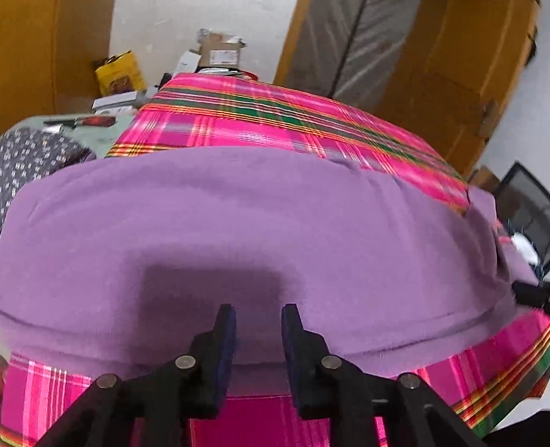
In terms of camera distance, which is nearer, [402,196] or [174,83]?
[402,196]

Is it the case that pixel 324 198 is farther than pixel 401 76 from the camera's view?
No

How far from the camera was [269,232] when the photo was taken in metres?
0.180

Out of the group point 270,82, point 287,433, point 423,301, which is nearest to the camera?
point 287,433

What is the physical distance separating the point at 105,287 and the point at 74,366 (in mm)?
49

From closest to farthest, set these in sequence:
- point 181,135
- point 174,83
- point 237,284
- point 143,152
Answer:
point 237,284 < point 143,152 < point 181,135 < point 174,83

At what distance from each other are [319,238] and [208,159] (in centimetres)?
10.7

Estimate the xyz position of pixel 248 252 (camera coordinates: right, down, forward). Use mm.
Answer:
(-16, 18, 165)

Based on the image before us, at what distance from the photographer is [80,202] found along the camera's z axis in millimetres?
150

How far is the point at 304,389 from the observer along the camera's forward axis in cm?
6.9

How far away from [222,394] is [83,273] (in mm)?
112

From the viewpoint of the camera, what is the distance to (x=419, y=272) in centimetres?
20.1

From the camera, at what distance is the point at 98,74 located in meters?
0.925

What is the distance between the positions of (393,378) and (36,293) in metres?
0.228

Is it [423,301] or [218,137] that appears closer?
[423,301]

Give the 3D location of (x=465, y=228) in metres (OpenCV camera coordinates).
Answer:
(0.256, 0.001, 0.284)

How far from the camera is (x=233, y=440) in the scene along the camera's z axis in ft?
0.309

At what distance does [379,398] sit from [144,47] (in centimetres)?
157.8

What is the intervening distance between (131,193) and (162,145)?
11.9 cm

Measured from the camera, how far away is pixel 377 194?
240 millimetres

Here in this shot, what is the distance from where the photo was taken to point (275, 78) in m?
1.296

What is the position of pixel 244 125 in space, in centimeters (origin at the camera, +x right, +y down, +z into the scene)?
(-4.2, -13.9, 35.2)

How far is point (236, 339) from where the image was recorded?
0.128 m
